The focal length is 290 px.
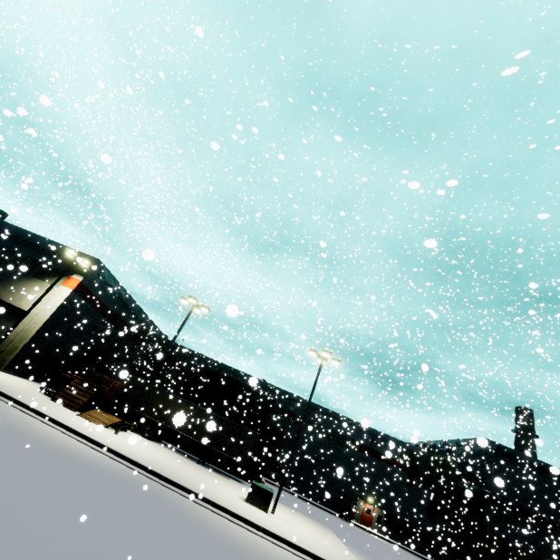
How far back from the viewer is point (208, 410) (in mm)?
10017

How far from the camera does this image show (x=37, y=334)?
75.3 feet

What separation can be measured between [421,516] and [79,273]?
4425 cm

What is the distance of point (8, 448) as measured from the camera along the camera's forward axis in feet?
29.2

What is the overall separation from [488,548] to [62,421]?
47.9 m

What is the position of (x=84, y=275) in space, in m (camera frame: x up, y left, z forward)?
(0.29, 17.26, 25.44)

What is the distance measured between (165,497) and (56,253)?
24.7 metres

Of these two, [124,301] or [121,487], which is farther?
[124,301]

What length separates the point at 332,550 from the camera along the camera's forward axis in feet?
47.1

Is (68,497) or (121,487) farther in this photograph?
(121,487)

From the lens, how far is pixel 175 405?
26.7m

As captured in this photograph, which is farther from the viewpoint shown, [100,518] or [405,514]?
[405,514]

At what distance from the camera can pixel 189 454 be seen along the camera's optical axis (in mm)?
27553

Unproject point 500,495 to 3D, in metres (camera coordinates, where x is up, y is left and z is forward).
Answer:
(-27.14, -27.70, 36.31)

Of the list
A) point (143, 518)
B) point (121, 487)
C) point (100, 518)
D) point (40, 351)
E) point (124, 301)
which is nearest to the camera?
point (100, 518)

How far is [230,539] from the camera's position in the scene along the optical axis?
10.1 meters

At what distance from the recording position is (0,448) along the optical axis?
8.61 metres

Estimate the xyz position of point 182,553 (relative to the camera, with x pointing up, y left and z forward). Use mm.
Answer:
(-7192, 2562, 7480)

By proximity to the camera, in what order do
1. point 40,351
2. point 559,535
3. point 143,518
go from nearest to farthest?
point 143,518 → point 40,351 → point 559,535

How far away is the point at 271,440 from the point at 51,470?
2435cm

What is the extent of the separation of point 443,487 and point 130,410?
132 ft

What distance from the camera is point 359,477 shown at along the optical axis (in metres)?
37.2

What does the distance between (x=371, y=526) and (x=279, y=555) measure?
32927 millimetres
